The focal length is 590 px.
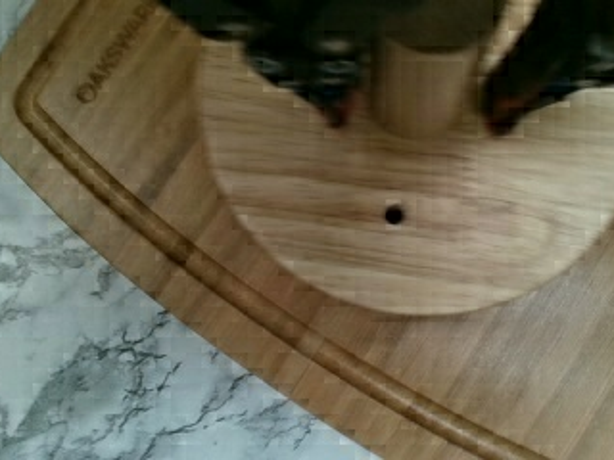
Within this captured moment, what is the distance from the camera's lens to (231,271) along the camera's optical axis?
214 millimetres

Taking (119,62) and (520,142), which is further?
(119,62)

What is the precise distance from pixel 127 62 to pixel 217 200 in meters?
0.064

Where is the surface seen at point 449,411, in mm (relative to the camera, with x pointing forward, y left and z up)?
(204, -49, -62)

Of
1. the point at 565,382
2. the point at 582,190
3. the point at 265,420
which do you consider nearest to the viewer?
the point at 582,190

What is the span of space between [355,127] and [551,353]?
102 mm

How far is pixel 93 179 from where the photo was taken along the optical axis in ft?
0.729

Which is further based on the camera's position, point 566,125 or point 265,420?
point 265,420

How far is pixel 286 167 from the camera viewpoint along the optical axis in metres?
0.191

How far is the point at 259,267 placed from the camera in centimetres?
21.3

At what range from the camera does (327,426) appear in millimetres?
222

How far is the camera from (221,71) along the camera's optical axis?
0.637ft

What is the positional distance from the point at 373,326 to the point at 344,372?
0.062 feet

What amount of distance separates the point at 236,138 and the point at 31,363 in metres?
0.127

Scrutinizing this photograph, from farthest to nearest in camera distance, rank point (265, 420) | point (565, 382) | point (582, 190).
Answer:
point (265, 420) → point (565, 382) → point (582, 190)

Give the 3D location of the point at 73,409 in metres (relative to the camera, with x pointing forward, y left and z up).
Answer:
(0.233, 0.091, -0.070)

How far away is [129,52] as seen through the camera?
22.6cm

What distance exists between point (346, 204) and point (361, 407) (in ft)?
0.238

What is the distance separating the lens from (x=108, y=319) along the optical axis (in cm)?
23.5

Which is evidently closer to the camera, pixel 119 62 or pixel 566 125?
pixel 566 125

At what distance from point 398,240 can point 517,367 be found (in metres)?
0.064

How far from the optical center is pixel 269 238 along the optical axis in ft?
0.622

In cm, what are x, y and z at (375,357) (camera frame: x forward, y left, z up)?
(20.7, -2.4, -4.5)
